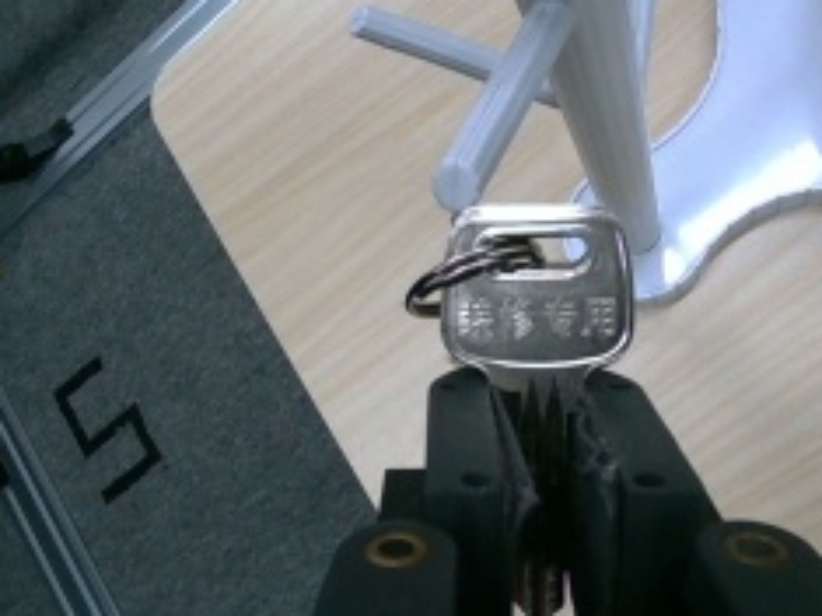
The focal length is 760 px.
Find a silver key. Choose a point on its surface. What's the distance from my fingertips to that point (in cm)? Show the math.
Where the fingertips would meet: pixel (533, 425), depth: about 11.4 cm
Silver key: pixel (536, 323), depth: about 11.2 cm
Ahead = object depth - fingertip depth = 11.2 - 11.4 = -0.2 cm
Right of the fingertips: about 0.0 cm
Down from the fingertips: about -1.5 cm
Straight-line distance = sqrt(ahead^2 + right^2 + down^2) = sqrt((-0.2)^2 + 0.0^2 + (-1.5)^2) = 1.5 cm
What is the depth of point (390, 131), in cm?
34.4
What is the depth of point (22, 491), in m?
1.123
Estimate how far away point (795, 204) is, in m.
0.293
